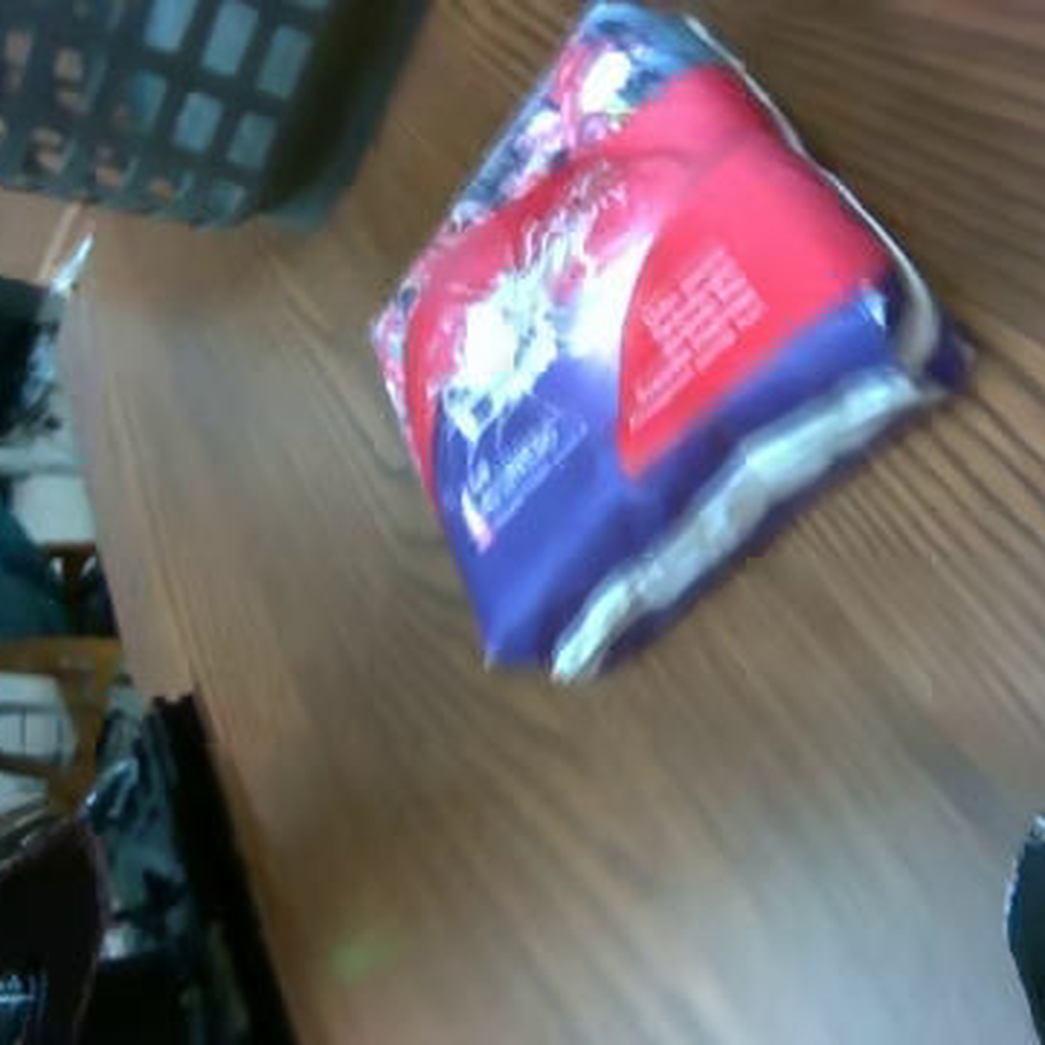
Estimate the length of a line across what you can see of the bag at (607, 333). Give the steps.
True size ≈ 12.1 cm
Endpoints: (425, 482), (812, 167)
Size in the image = sqrt((812 - 425)^2 + (482 - 167)^2) = 499 px
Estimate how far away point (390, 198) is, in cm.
39.5
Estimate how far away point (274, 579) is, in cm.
43.1
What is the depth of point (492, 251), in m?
0.236
